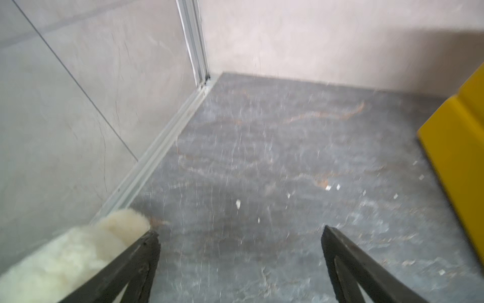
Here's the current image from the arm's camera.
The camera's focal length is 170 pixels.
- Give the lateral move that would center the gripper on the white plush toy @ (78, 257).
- Left by 11.6 cm
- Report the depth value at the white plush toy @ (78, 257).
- 12.0 cm
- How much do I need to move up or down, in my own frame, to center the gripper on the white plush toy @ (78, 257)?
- Down by 3.3 cm
